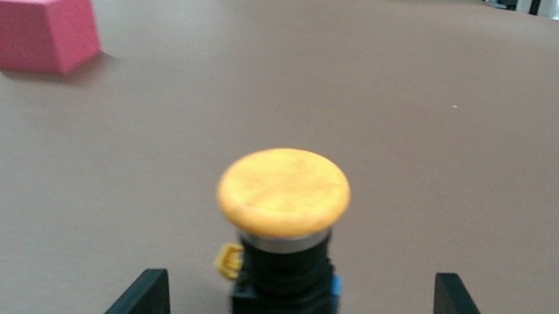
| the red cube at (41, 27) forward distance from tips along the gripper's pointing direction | 19 centimeters |
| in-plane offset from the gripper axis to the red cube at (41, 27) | left 21 centimeters, up 12 centimeters |
